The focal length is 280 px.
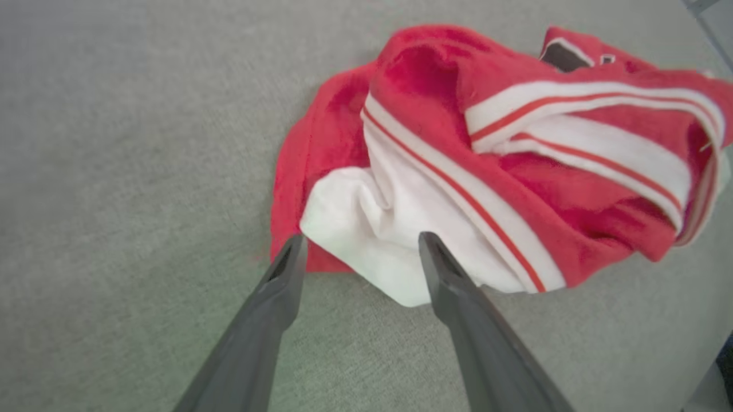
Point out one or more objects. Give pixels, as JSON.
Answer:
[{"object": "garment", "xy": [492, 166]}]

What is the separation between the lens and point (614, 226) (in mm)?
125

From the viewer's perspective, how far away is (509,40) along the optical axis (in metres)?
0.23

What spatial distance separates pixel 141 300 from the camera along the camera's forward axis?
4.82 inches

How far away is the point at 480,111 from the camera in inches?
4.55

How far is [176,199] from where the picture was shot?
0.14 meters

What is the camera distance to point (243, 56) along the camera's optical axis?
16.3 centimetres

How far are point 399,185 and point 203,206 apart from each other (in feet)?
0.31

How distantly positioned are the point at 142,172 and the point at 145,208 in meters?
0.02

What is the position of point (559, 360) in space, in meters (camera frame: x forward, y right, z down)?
(0.175, 0.124, 0.105)

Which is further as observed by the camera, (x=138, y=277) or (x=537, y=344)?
(x=537, y=344)

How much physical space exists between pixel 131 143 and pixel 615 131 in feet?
0.73

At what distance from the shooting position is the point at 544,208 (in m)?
0.12

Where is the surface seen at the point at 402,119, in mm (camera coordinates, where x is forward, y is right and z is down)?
(126, 17, -35)

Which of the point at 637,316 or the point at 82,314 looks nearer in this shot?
the point at 82,314

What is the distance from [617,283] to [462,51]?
0.687 feet

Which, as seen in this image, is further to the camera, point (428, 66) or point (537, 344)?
point (537, 344)

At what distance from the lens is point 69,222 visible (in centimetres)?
12.2
